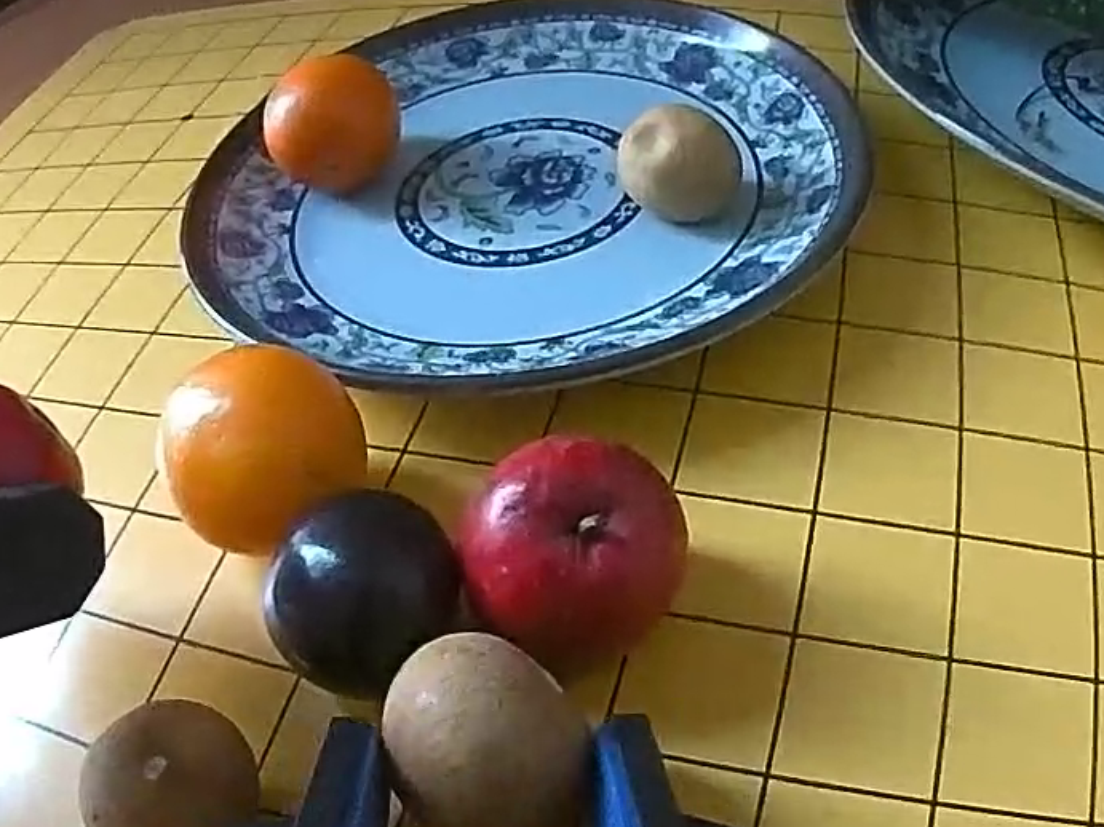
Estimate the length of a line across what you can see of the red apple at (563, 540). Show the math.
Physical size ≈ 2.8 cm
Endpoints: (484, 485), (664, 610)
Apparent size = sqrt((664 - 484)^2 + (610 - 485)^2) = 219 px
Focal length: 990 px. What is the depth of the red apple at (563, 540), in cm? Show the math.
Depth = focal length * physical size / apparent size = 990 * 2.8 / 219 = 12.7 cm
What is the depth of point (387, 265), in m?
0.20
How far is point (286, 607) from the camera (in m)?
0.13
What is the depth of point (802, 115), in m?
0.20
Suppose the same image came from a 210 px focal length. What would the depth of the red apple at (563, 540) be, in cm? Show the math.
Depth = focal length * physical size / apparent size = 210 * 2.8 / 219 = 2.7 cm
